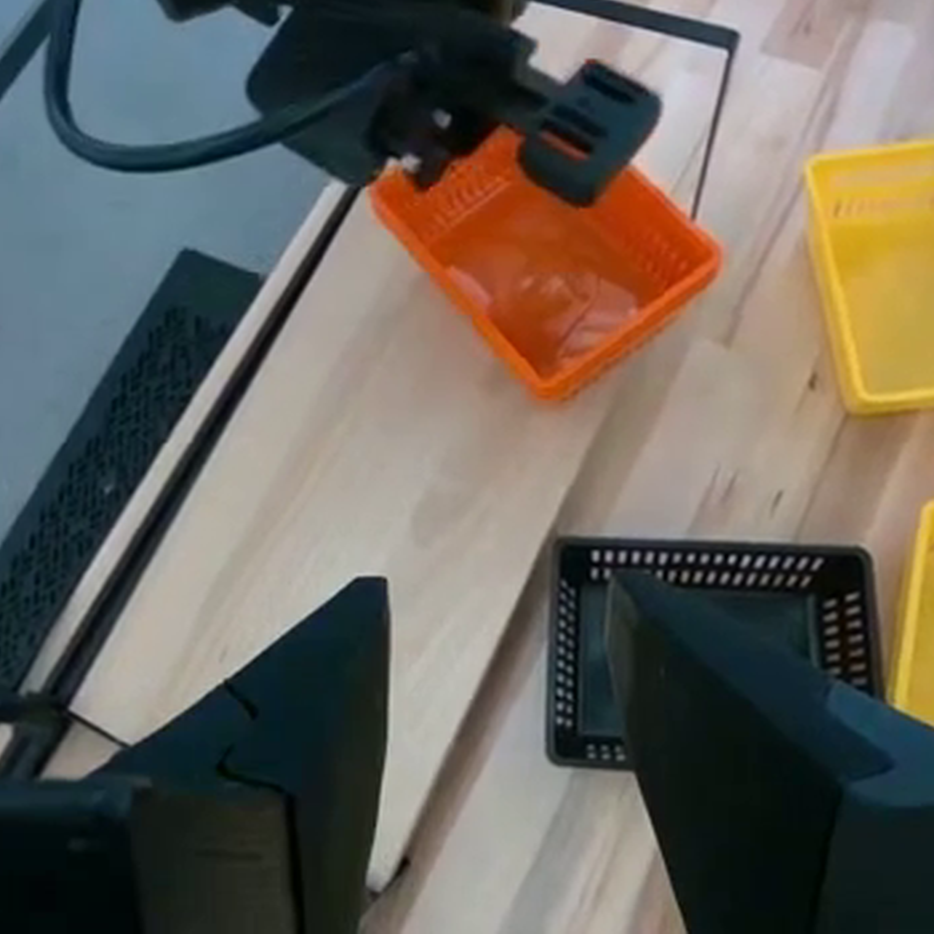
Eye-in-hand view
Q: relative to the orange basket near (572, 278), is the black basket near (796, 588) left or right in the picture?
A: right
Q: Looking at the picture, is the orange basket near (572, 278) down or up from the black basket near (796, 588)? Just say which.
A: up
